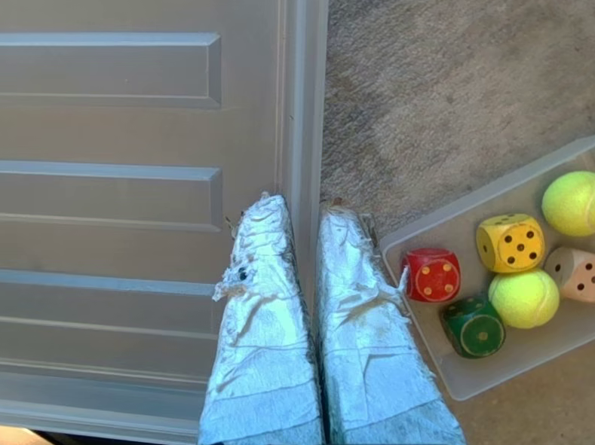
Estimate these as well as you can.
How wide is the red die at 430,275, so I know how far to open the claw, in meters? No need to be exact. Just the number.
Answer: 0.05
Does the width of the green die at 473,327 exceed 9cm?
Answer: no
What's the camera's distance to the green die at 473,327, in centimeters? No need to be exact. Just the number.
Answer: 49
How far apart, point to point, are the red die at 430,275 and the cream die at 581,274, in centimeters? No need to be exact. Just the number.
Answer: 15
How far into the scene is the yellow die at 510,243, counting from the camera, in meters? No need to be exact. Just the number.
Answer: 0.47
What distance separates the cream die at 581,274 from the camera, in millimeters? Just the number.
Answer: 471
